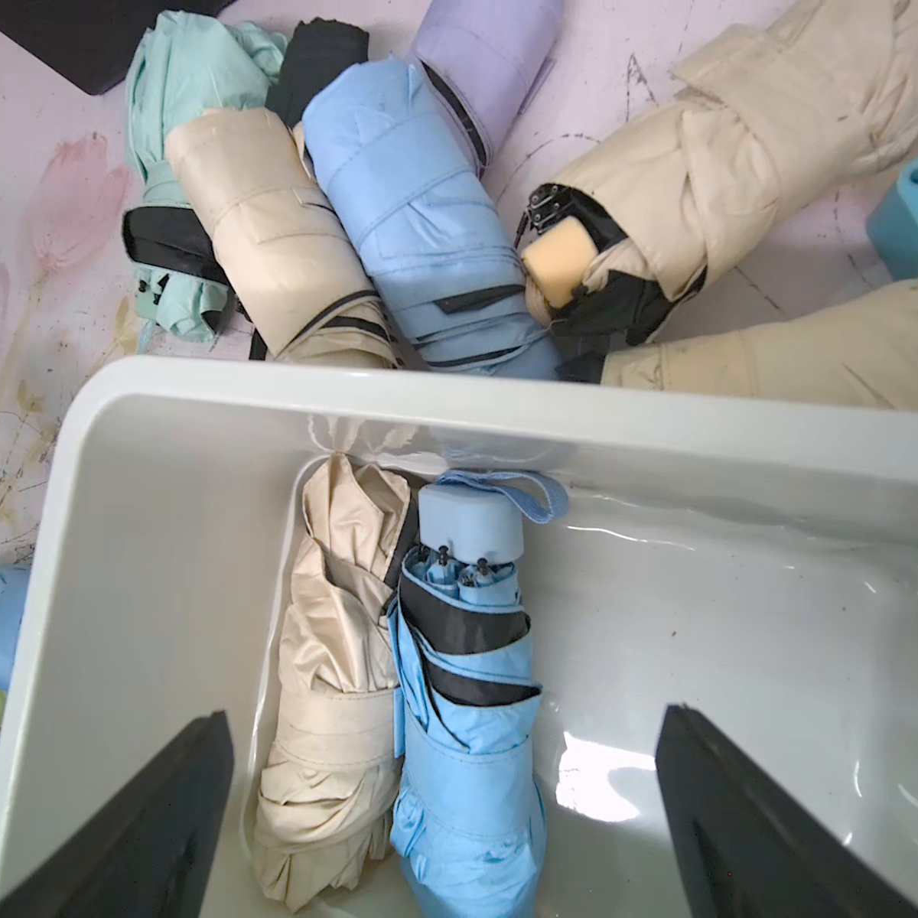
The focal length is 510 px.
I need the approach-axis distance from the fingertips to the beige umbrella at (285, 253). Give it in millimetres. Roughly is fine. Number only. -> 171
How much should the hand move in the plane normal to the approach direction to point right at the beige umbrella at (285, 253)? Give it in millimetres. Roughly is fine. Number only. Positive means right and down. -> (-68, -59)
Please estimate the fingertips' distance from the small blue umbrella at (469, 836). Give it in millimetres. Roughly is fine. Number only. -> 120
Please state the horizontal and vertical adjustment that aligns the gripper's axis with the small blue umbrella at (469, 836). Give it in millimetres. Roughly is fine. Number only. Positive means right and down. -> (10, 111)
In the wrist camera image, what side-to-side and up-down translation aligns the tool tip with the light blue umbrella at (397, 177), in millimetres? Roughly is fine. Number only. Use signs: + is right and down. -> (-20, -87)
